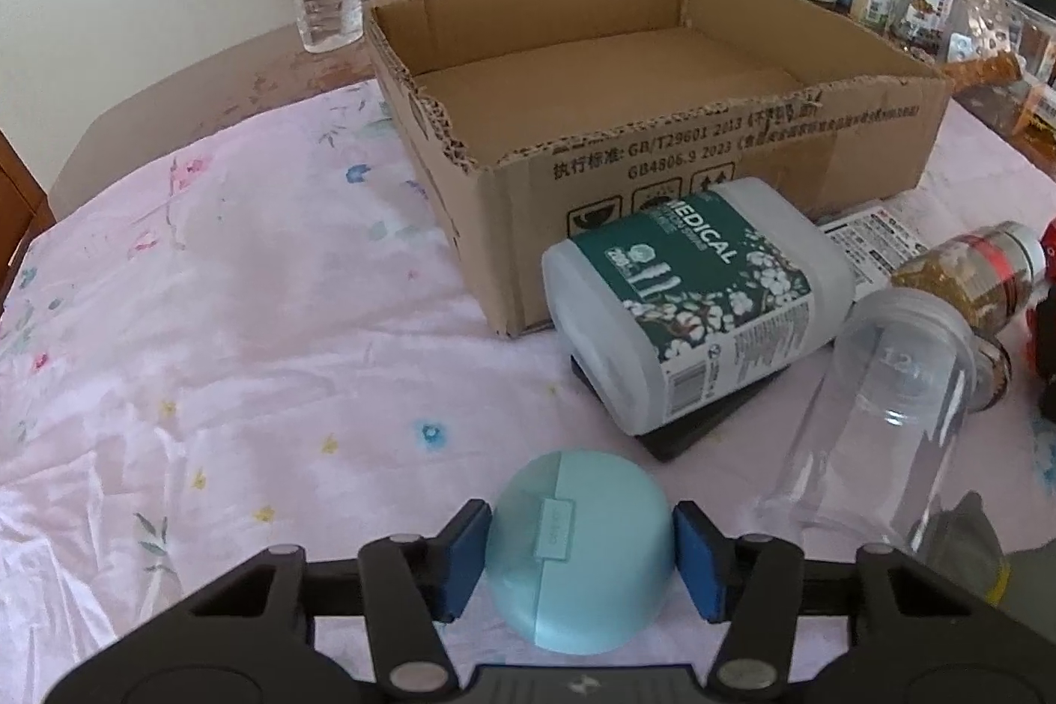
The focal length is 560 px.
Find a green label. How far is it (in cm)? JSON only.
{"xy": [720, 305], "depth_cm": 14.8}
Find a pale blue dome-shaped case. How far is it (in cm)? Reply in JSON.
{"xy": [579, 551], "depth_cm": 12.6}
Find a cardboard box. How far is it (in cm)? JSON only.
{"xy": [553, 102], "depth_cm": 29.3}
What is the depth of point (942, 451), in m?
0.140
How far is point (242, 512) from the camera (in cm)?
16.2
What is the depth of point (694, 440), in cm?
17.8
